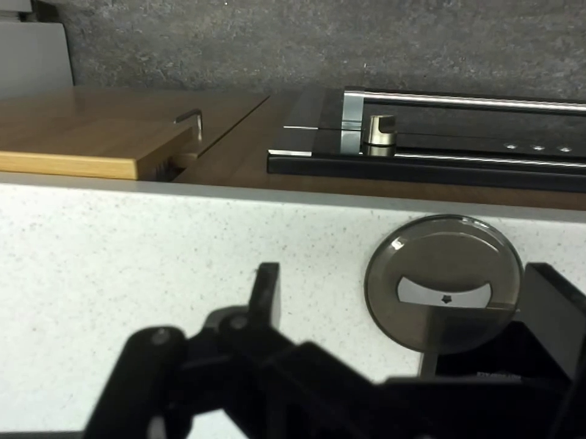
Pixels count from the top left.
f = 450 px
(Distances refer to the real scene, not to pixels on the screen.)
Prompt: Estimate the distance that separates the spot at pixel x=484, y=300 and the spot at pixel x=2, y=296. No need to be exact.
Response: 37 centimetres.

Prompt: distance camera the spot at pixel x=484, y=300
No need to be exact.
Response: 31 centimetres.

Prompt: How far is the spot at pixel x=568, y=102 from me, looking through this camera? No need to be exact.
Response: 53 centimetres.

Prompt: What distance is the spot at pixel x=152, y=374 from the camera at? No need to be exact.
Response: 10 centimetres.

Prompt: In this picture, how far from the camera is the spot at pixel x=422, y=173? No need to be exact.
Response: 43 centimetres.

